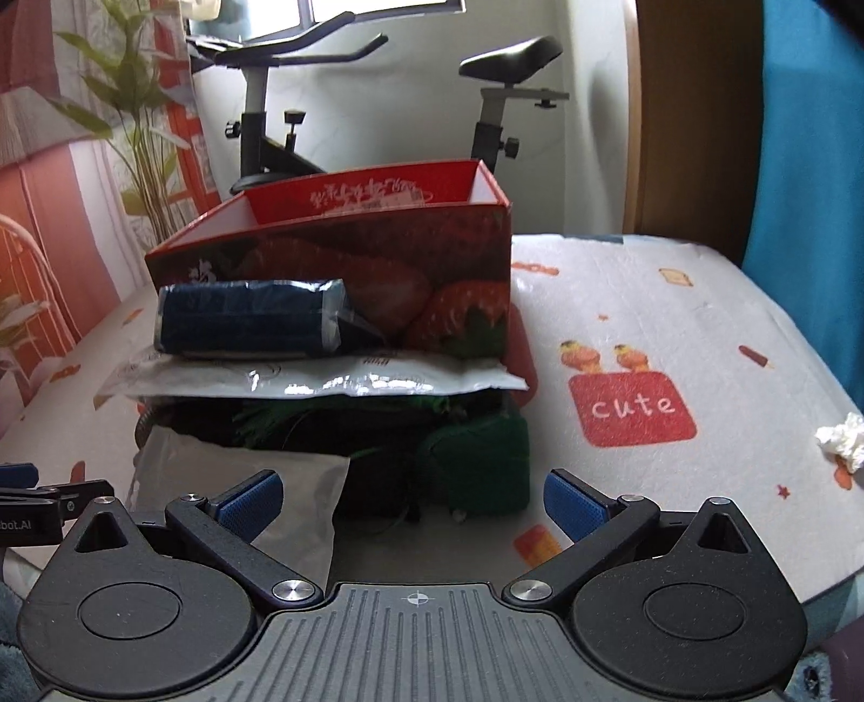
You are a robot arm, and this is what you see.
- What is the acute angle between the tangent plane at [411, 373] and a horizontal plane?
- around 25°
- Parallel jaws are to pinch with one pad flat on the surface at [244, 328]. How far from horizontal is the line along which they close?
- around 24°
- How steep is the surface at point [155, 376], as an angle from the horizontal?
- around 7°
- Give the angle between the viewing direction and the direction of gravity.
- around 54°
